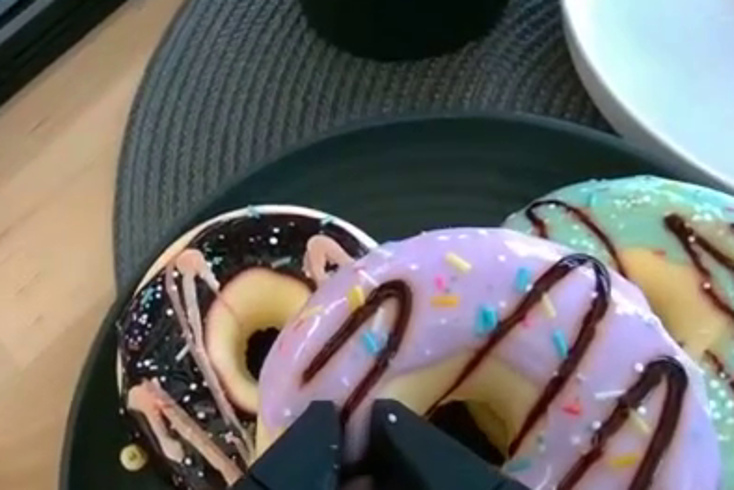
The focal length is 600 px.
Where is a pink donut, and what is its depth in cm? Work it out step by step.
Pixel: (477, 317)
Endpoints: (298, 317), (711, 425)
Size in the image = √((711 - 298)² + (425 - 317)²) = 427 px
Actual size ≈ 6.9 cm
Distance from the camera = focal length × actual size / size in the image = 600 × 6.9 / 427 = 9.7 cm
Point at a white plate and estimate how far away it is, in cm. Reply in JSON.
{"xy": [673, 41], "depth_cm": 19.7}
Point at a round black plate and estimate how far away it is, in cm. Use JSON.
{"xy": [412, 176], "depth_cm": 17.8}
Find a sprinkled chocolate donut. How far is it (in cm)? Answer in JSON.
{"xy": [237, 272], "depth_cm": 15.6}
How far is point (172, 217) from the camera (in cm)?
20.7
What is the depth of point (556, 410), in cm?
9.7
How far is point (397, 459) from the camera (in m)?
0.082
